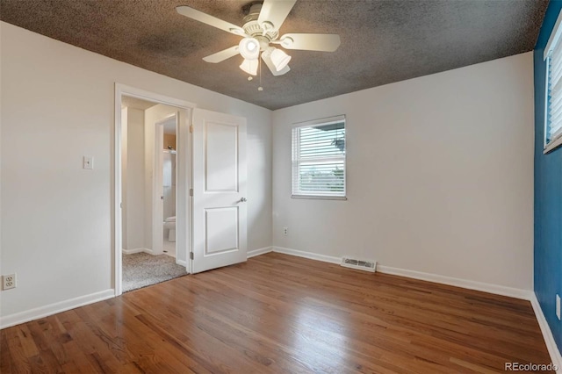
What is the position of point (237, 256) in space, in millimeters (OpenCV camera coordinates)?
(-623, 1001, 3922)

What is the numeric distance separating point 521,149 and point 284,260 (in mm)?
3074

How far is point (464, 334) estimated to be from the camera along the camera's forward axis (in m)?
2.02

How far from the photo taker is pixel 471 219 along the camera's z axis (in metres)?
2.93

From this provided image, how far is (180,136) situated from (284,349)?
3038 millimetres

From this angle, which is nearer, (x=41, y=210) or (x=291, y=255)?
(x=41, y=210)

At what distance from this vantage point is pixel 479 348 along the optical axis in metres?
1.85

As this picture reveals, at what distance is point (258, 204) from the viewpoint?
14.7 ft

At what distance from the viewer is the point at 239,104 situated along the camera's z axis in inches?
163

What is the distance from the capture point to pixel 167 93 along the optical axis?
3232mm

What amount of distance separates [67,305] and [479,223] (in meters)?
4.08

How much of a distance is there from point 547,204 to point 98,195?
380 cm

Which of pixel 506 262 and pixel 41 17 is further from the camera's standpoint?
pixel 506 262

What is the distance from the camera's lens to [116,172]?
9.15 ft

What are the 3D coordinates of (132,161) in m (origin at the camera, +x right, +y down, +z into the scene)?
(-2.48, -0.43, 4.56)

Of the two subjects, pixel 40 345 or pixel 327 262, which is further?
pixel 327 262

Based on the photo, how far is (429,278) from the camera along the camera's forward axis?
3166mm

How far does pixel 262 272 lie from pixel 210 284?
718mm

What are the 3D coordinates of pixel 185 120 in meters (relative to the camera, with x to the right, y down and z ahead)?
(-1.27, -0.89, 3.66)

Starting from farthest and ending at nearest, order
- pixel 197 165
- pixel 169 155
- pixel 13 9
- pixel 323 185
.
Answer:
pixel 169 155 > pixel 323 185 > pixel 197 165 > pixel 13 9

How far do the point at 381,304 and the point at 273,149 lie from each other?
2.95 meters

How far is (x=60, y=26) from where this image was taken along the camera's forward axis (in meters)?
2.22

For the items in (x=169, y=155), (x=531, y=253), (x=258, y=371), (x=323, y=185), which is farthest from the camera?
(x=169, y=155)
